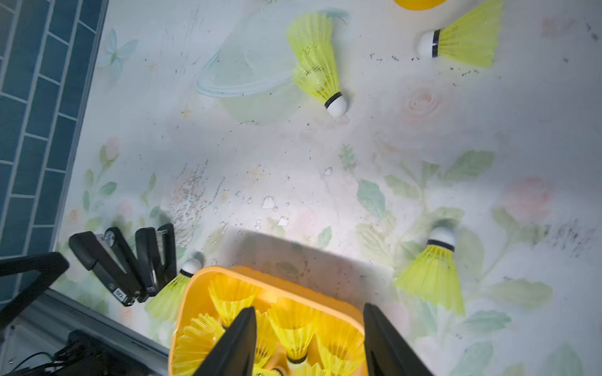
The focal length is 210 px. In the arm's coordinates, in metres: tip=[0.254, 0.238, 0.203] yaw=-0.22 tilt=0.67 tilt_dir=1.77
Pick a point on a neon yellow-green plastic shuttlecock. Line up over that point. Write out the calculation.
Neon yellow-green plastic shuttlecock: at (429, 279)
Going straight down, the gripper lands at: (349, 256)
Offset right in the image: about 0.085 m
Offset up in the image: about -0.014 m
Image right, in the arm's axes = (cos(yaw), sin(yaw)) = (cos(-0.22), sin(-0.22)) = (0.976, -0.218)
Image up, in the arm's axes = (-sin(yaw), cos(yaw)) = (0.218, 0.976)
Move = offset right * image right + offset up * image up = 0.085 * (0.976, -0.218) + (-0.014) * (0.218, 0.976) = (0.080, -0.032) m
Goal = tip + move = (0.254, 0.238) + (0.080, -0.032) = (0.334, 0.206) m
Length of the move = sqrt(0.080^2 + (-0.032)^2) = 0.086 m
Lined up already (within 0.02 m)? 0.086 >= 0.02, so no
